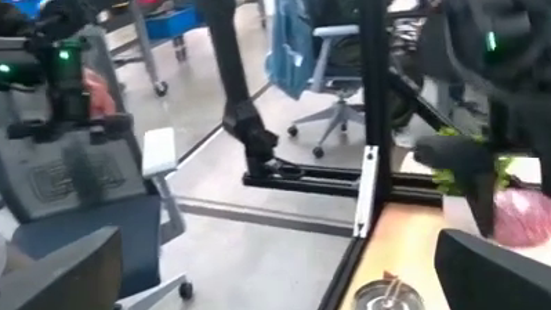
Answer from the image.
Input: Tell me if point column 287, row 100 is beyond 830 cm from the camera. True or false?
Output: False
Input: Assess if point column 141, row 25 is at a larger distance from the camera than point column 479, row 247. True or false?
Output: True
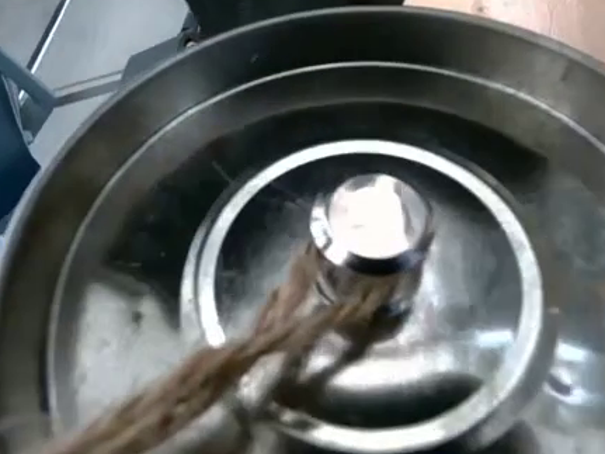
Input: Tell me if point column 14, row 14 is beyond 500 cm from the camera. True or false?
Output: False
Input: Assess if point column 84, row 9 is at a larger distance from the camera than point column 590, row 10. True or false?
Output: True
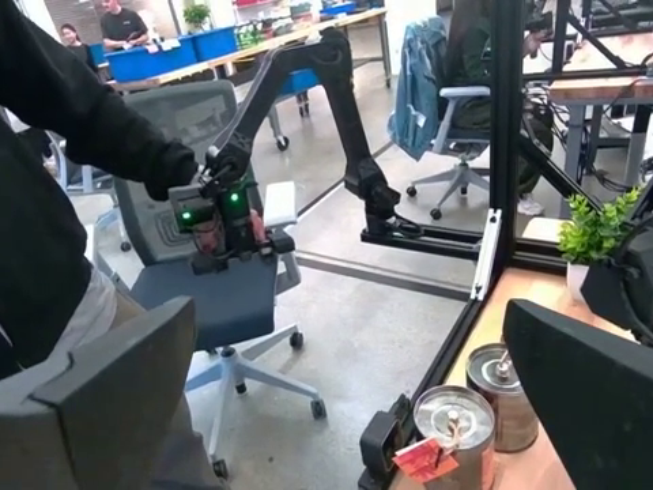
Input: Tell me if point column 373, row 30 is beyond 1100 cm from the camera. True or false?
Output: False
Input: Assess if point column 291, row 143 is at a larger distance from the camera than point column 607, row 136. True or false?
Output: True
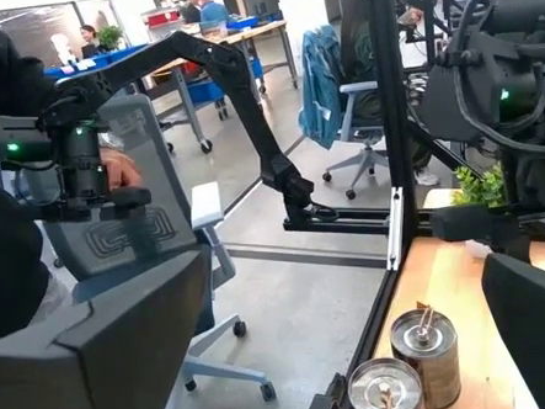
Input: Tell me if point column 325, row 338 is beyond 100 cm from the camera. True or false?
Output: True
Input: Assess if point column 313, row 293 is at a larger distance from the camera than point column 217, row 391. True or false?
Output: True
